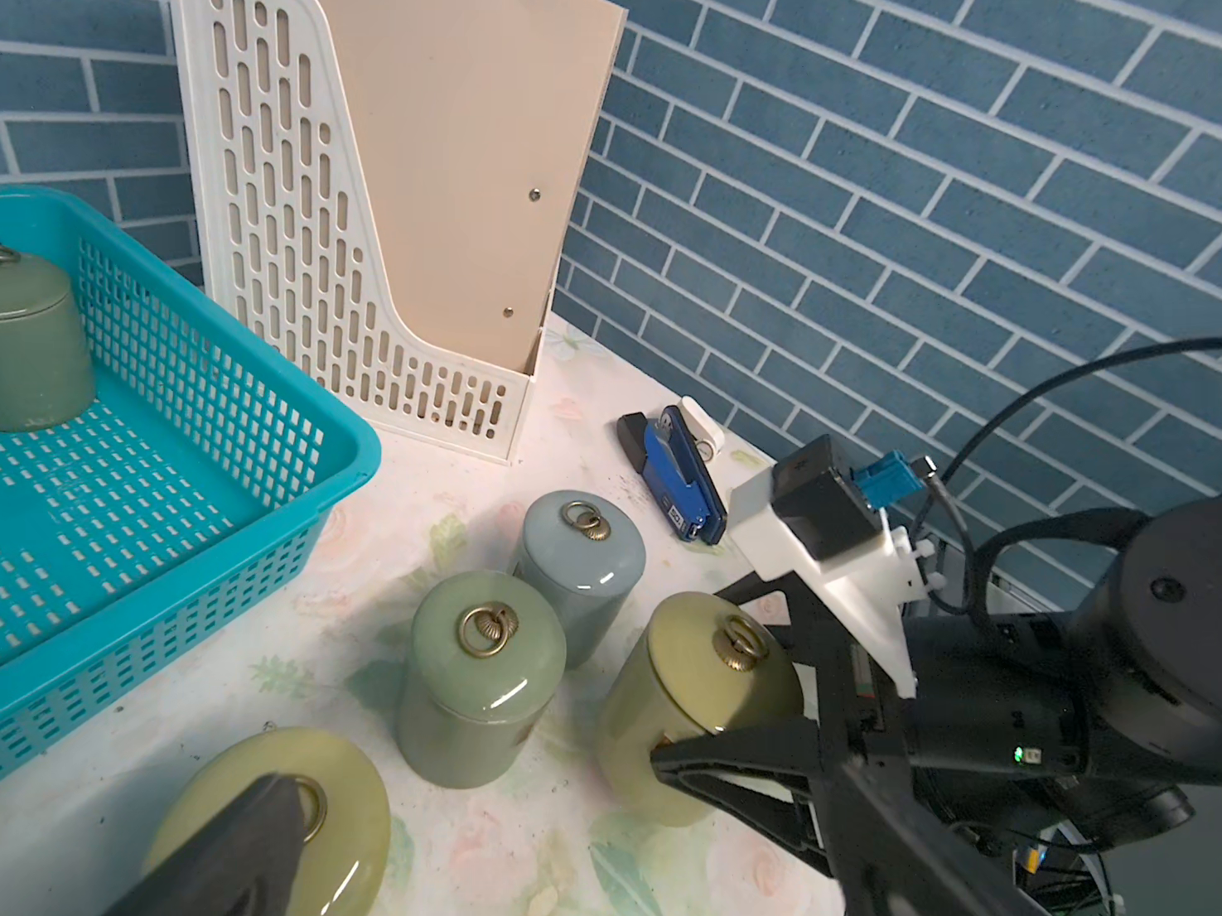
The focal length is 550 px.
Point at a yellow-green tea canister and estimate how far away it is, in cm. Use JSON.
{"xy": [690, 687], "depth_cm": 25.4}
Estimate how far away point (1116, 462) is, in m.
0.516
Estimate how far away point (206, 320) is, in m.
0.350
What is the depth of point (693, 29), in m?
0.574
